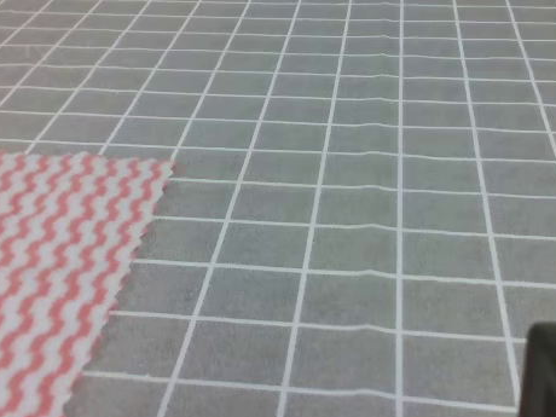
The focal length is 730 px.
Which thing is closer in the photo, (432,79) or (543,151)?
(543,151)

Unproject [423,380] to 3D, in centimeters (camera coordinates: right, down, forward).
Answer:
(6.0, 7.1, 30.3)

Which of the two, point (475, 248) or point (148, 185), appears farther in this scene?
point (148, 185)

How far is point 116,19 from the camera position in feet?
2.20

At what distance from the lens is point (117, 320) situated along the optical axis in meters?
0.34

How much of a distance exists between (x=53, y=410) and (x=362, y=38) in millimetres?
425

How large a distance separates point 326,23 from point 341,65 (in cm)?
9.3

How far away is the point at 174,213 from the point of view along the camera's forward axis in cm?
41.2

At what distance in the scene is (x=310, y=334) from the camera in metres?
0.33

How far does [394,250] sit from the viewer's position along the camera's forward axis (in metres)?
0.38

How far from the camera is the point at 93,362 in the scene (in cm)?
31.9

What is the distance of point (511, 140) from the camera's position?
46.7cm

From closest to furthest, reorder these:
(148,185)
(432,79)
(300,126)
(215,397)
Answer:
(215,397), (148,185), (300,126), (432,79)

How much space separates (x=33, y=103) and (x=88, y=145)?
0.08 metres

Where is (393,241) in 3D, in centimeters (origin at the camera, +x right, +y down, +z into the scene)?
(6.0, 1.7, 38.3)

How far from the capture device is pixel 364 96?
528 millimetres

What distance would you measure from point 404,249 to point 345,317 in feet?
0.20

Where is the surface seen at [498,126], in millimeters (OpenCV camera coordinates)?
(145, -54, 483)

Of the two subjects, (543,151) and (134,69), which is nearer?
(543,151)

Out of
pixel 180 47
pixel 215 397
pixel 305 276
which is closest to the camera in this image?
pixel 215 397

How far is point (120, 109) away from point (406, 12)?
11.37 inches

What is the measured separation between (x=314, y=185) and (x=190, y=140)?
3.85 inches

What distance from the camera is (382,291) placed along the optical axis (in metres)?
0.35
